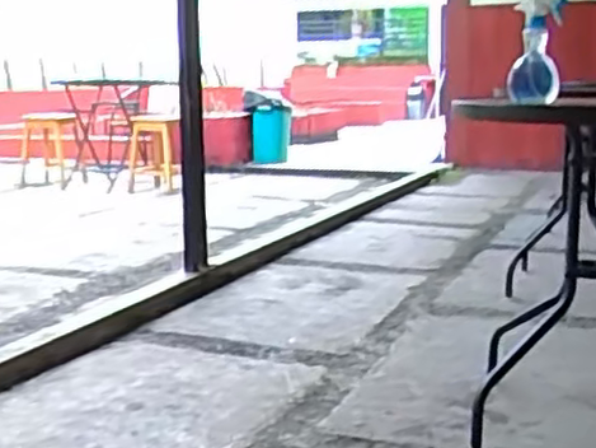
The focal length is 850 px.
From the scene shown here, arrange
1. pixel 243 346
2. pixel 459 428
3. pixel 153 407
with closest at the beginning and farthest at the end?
1. pixel 459 428
2. pixel 153 407
3. pixel 243 346

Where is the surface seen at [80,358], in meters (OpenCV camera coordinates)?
(-0.610, 0.377, 2.388)

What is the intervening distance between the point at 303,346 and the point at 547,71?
3.924 feet

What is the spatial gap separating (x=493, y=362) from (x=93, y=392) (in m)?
1.00

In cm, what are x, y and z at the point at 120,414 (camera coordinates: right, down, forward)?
(-41.1, 43.9, 196.1)

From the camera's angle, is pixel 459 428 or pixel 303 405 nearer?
pixel 459 428

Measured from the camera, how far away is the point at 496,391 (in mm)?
1972

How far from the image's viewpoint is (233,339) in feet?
8.52

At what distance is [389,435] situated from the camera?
1835 mm

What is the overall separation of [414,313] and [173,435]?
3.752ft

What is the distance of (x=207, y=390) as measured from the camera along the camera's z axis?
209.2 cm

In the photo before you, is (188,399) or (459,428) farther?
(188,399)

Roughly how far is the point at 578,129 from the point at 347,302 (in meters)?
1.20

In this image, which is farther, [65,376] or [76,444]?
[65,376]

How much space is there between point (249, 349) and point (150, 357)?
11.27 inches

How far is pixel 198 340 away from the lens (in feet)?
8.54

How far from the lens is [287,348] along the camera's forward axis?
246.5 centimetres

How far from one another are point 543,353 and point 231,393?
1144mm

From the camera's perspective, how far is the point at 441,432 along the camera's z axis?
1.80 meters

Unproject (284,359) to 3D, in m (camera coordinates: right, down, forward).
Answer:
(-0.039, 0.376, 2.351)

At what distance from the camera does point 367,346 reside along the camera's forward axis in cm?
249.5

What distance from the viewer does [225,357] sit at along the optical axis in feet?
7.76

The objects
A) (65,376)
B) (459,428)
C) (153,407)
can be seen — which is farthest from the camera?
(65,376)
